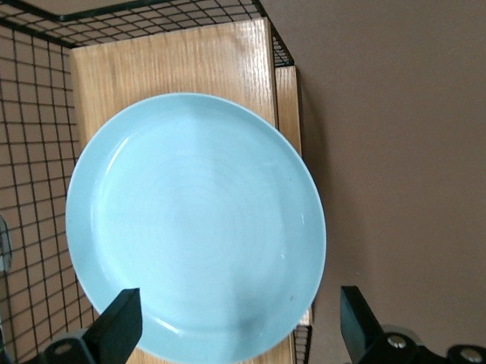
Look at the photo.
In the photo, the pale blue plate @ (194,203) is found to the left of the gripper.
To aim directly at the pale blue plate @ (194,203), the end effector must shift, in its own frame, up.
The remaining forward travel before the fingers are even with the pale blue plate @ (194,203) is 6.6 centimetres.
